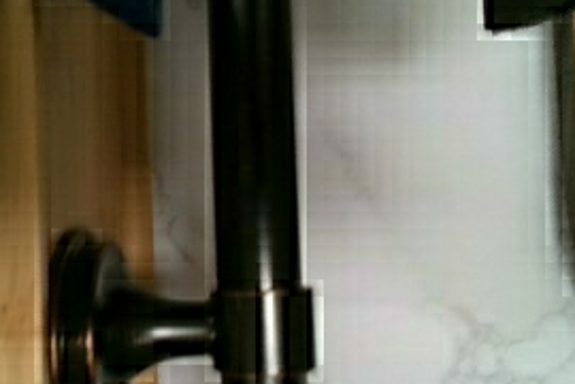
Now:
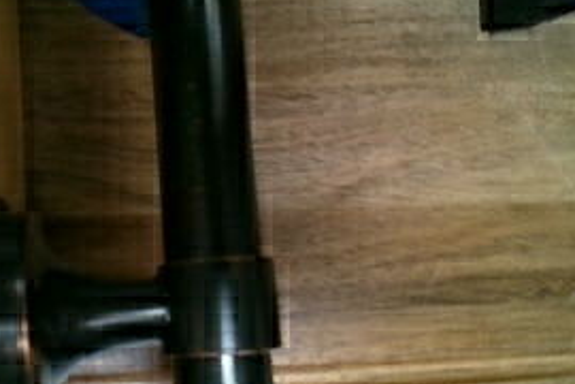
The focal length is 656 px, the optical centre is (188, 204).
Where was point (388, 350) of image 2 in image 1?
out of view
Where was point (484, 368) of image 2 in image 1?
out of view
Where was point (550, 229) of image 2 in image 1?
out of view
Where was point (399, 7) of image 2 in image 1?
out of view
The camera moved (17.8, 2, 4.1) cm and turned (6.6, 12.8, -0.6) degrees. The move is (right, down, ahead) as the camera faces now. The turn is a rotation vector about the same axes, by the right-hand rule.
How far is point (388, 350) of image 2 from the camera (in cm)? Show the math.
In image 1: out of view, so can't triangulate
Depth by eye ≈ 21.3 cm
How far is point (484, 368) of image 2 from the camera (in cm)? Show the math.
In image 1: out of view, so can't triangulate
Depth by eye ≈ 21.5 cm
